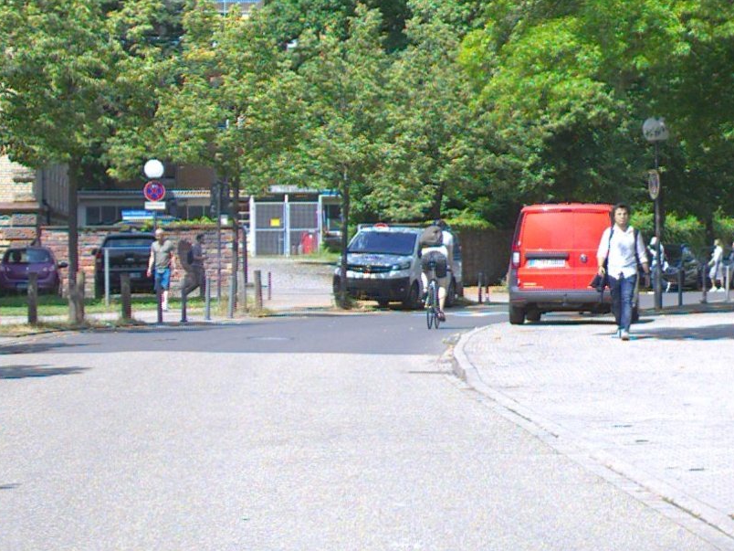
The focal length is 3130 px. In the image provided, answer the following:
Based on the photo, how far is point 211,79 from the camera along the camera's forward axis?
5350 centimetres

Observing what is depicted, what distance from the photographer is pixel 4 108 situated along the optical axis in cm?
4734

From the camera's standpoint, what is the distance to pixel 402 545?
1540 centimetres

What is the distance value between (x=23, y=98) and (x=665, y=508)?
30424mm

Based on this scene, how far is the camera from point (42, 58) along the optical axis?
46.6 meters

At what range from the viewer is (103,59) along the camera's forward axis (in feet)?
154

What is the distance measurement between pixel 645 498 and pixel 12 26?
2947cm

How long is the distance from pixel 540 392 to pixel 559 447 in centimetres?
693

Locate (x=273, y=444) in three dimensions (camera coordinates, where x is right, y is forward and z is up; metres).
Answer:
(-0.67, 22.44, -1.20)

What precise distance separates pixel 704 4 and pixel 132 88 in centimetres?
1371

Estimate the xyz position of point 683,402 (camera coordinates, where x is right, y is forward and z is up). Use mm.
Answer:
(2763, 27217, -1099)

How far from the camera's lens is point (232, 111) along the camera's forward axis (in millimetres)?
62147

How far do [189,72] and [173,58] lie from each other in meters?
0.34

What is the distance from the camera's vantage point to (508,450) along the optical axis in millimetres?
22029

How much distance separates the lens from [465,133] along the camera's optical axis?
78.1 m

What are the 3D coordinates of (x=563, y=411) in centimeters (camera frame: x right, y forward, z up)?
(166, 2634, -114)

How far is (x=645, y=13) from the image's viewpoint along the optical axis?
56138 millimetres
